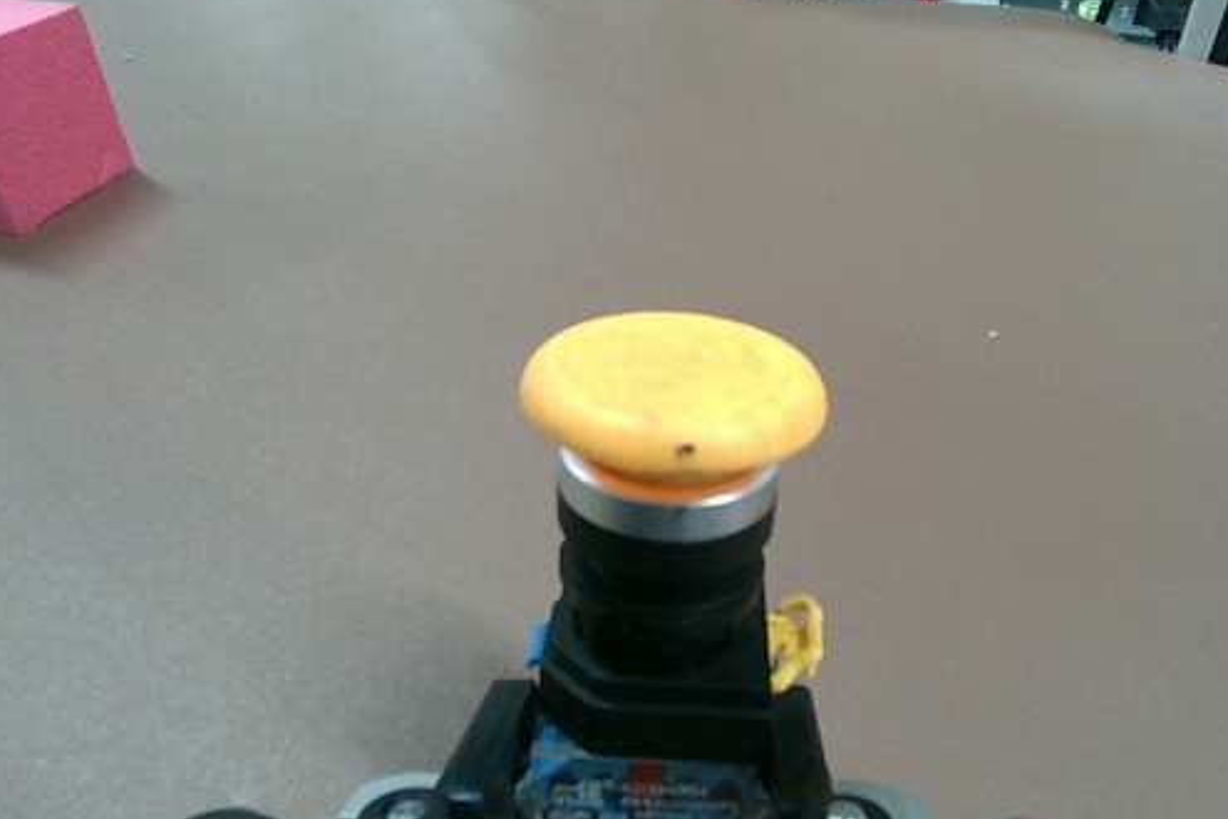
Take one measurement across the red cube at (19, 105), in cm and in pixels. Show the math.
Physical span ~ 7.7 cm
Edge pixels: (19, 1), (19, 232)
Span in the image = 232 - 1 = 231 px
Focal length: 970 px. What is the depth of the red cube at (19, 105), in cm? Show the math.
Distance = focal length * physical span / span in the image = 970 * 7.7 / 231 = 32.3 cm
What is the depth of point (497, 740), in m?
0.14
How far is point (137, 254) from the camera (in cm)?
31.4
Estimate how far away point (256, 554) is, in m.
0.21
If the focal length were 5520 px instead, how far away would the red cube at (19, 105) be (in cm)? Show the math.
Distance = focal length * physical span / span in the image = 5520 * 7.7 / 231 = 184.0 cm
